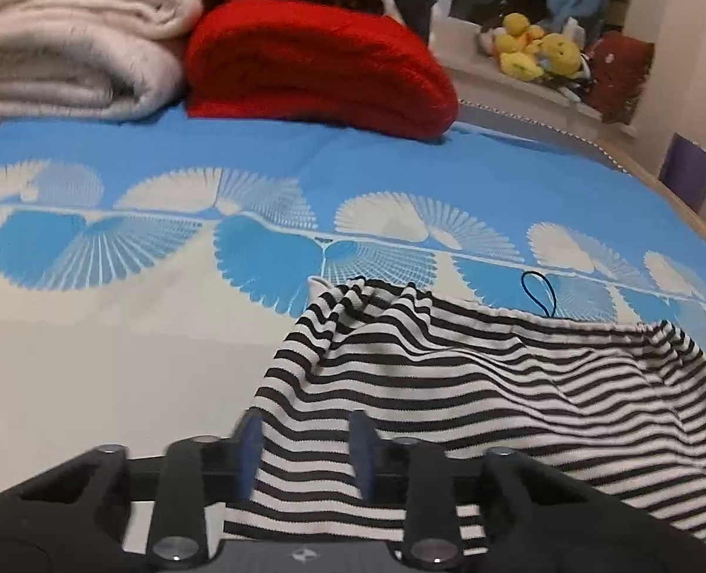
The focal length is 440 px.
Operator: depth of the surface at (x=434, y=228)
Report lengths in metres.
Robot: The surface at (x=434, y=228) sits about 0.624 m away.
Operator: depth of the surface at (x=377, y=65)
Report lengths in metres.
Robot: The surface at (x=377, y=65) sits about 0.785 m away.
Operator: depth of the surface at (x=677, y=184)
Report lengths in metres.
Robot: The surface at (x=677, y=184) sits about 1.256 m away.
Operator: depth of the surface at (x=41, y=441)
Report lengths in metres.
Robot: The surface at (x=41, y=441) sits about 0.248 m away.
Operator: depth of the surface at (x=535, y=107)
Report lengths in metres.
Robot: The surface at (x=535, y=107) sits about 1.378 m away.
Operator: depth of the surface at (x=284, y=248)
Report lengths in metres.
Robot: The surface at (x=284, y=248) sits about 0.503 m away.
